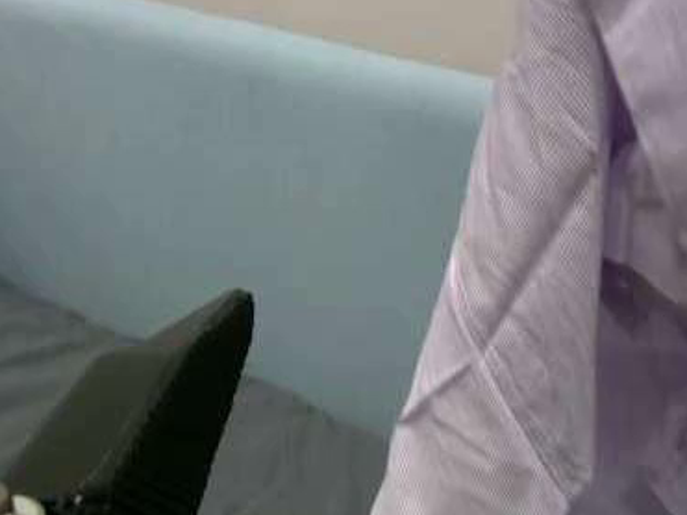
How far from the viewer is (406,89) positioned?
31.16 inches

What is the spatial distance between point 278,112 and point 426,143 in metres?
0.215

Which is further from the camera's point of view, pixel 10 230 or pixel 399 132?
pixel 10 230

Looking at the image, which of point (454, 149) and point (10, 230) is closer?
point (454, 149)

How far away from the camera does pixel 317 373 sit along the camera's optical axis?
868 millimetres

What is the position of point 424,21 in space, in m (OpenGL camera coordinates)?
(0.121, 0.255, -0.881)

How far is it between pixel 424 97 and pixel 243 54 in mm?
267

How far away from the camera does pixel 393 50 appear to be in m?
0.911

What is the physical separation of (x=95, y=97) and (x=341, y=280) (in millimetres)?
446

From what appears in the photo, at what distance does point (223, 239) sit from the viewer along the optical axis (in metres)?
0.914

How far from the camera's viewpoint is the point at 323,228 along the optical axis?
0.846 m

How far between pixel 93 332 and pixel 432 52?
1.926 feet

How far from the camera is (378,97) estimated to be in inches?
31.48

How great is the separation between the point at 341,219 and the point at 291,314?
0.427ft

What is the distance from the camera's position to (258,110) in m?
0.872

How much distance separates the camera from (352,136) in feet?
2.680

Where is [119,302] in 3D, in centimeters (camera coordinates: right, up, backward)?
(-34.8, -5.6, -100.9)

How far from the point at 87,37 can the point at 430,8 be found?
51.4 centimetres

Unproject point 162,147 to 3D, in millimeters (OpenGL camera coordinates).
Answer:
(-261, 119, -944)

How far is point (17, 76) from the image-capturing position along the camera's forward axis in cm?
104.6
